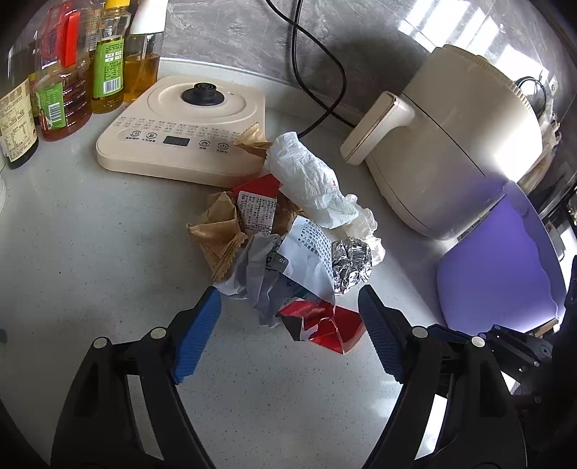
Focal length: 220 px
Between the foil ball at (351, 260) and the cream air fryer at (454, 152), the one closer to the camera is the foil ball.
Along the camera's viewing axis, the cream induction cooker at (184, 130) is 18.4 centimeters out.
From the cream air fryer at (454, 152) to the white plastic bag at (309, 184) it is 19.3 centimeters.
Going straight from the printed grey-white wrapper at (284, 267) to the spot at pixel (227, 74) covers 32.8 centimeters.
Between the printed grey-white wrapper at (284, 267) and the white plastic bag at (309, 184), the one lying at greater depth is the white plastic bag.
The distance of the cream induction cooker at (184, 130) from the spot at pixel (221, 210) is about 11.0 centimeters.
From where the picture was taken, the spot at pixel (227, 74) is about 27.9 centimeters away.
